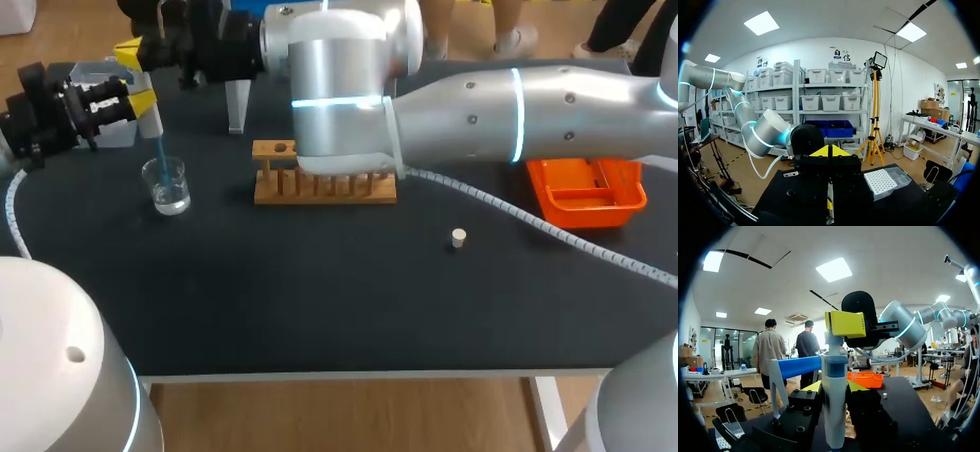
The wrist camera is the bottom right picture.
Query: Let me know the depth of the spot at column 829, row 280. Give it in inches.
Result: 76.1
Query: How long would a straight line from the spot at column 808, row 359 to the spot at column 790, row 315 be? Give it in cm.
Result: 406.6
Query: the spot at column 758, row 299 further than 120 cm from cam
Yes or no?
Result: yes
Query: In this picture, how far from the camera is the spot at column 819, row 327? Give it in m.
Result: 5.763
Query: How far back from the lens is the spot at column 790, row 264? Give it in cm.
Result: 133.3
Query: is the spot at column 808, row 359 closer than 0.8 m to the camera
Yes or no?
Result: yes
